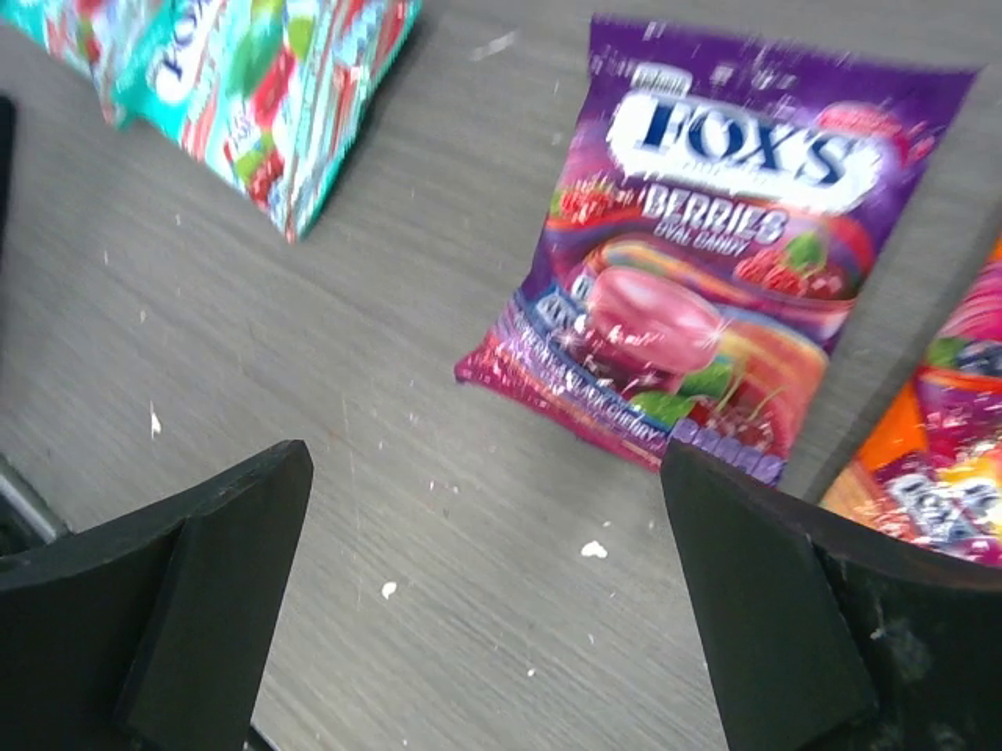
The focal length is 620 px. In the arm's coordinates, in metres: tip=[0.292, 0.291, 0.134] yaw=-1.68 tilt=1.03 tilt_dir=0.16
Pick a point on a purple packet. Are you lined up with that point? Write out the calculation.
Purple packet: pixel (742, 172)
Going straight down, the gripper lands at: (600, 452)
Gap right in the picture ≈ 0.060 m
Gap up in the picture ≈ 0.103 m
Picture right, in the arm's axes = (cos(yaw), sin(yaw)) = (cos(-1.68), sin(-1.68)) = (-0.109, -0.994)
Picture up, in the arm's axes = (-sin(yaw), cos(yaw)) = (0.994, -0.109)
Move = gap right · picture right + gap up · picture up = 0.060 · (-0.109, -0.994) + 0.103 · (0.994, -0.109) = (0.096, -0.071) m
Target = tip + move = (0.292, 0.291) + (0.096, -0.071) = (0.388, 0.220) m
Length of the move = √(0.096² + (-0.071)²) = 0.119 m
Lined up (within 0.02 m)? 0.119 ≥ 0.02, so no
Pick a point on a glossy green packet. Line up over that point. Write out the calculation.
Glossy green packet: pixel (259, 85)
Going straight down, the gripper lands at: (600, 452)
Gap right in the picture ≈ -0.176 m
Gap up in the picture ≈ 0.195 m
Picture right, in the arm's axes = (cos(yaw), sin(yaw)) = (cos(-1.68), sin(-1.68)) = (-0.109, -0.994)
Picture up, in the arm's axes = (-sin(yaw), cos(yaw)) = (0.994, -0.109)
Move = gap right · picture right + gap up · picture up = -0.176 · (-0.109, -0.994) + 0.195 · (0.994, -0.109) = (0.213, 0.154) m
Target = tip + move = (0.292, 0.291) + (0.213, 0.154) = (0.505, 0.445) m
Length of the move = √(0.213² + 0.154²) = 0.263 m
Lined up already (within 0.02 m)? 0.263 ≥ 0.02, so no
